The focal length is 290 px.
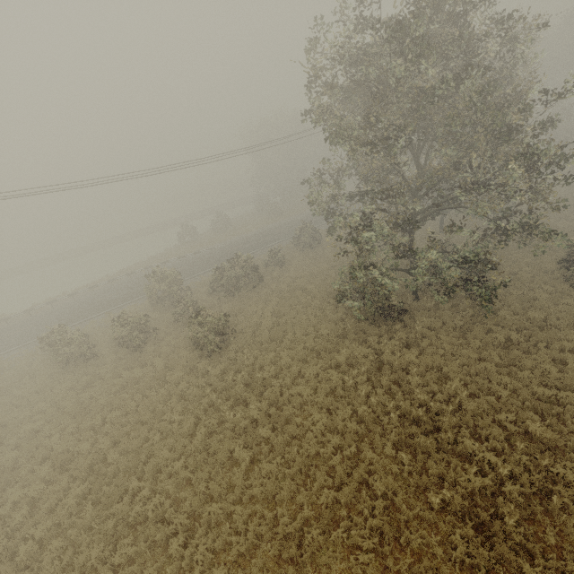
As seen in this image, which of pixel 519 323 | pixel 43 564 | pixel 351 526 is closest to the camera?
pixel 351 526

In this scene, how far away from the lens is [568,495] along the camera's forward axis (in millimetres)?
8141

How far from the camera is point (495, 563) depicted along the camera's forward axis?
7473mm

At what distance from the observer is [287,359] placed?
15383 millimetres

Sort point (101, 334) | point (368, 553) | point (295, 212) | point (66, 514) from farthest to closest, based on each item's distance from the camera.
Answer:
point (295, 212)
point (101, 334)
point (66, 514)
point (368, 553)

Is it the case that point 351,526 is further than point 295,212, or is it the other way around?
point 295,212

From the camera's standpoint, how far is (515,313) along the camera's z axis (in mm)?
15391

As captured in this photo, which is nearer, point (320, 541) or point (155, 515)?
point (320, 541)

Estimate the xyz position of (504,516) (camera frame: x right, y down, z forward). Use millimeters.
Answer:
(6030, 6353, 7957)

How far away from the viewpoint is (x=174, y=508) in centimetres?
1016

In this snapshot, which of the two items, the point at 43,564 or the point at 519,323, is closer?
the point at 43,564

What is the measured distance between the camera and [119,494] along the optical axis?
1101 centimetres

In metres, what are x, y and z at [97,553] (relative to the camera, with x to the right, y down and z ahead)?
(-5.98, 8.42, 9.05)

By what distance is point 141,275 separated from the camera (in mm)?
34312

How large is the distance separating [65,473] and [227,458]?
7304 millimetres

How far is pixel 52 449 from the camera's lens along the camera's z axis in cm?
1387

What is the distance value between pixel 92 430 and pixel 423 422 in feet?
51.2

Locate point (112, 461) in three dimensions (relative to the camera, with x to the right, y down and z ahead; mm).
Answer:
(-7507, 7507, 12352)

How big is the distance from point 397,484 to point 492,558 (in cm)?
259
